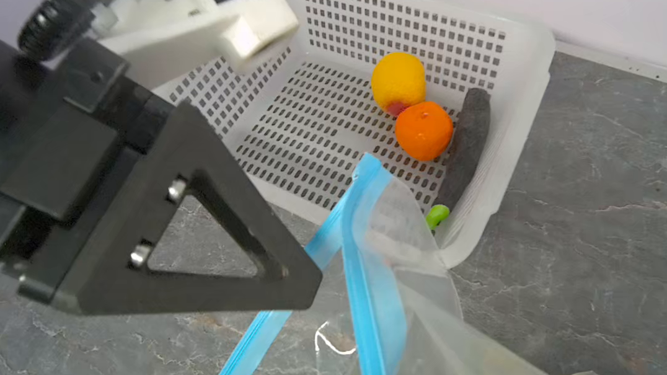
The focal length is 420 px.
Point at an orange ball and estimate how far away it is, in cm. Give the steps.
Location: (424, 124)
Edges: (404, 110), (444, 150)
Apparent span = √((444 − 404)² + (150 − 110)²) = 57 px
Actual span ≈ 5.7 cm
Depth = focal length × actual span ÷ apparent span = 420 × 5.7 ÷ 57 = 42.0 cm
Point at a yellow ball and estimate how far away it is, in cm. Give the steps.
Location: (400, 82)
Edges: (373, 95), (423, 67)
Apparent span = √((423 − 373)² + (95 − 67)²) = 57 px
Actual span ≈ 6.0 cm
Depth = focal length × actual span ÷ apparent span = 420 × 6.0 ÷ 57 = 44.2 cm
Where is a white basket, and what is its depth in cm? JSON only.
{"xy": [297, 116], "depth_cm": 51.0}
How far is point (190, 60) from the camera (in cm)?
17.4
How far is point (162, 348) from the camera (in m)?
0.393
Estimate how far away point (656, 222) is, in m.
0.394
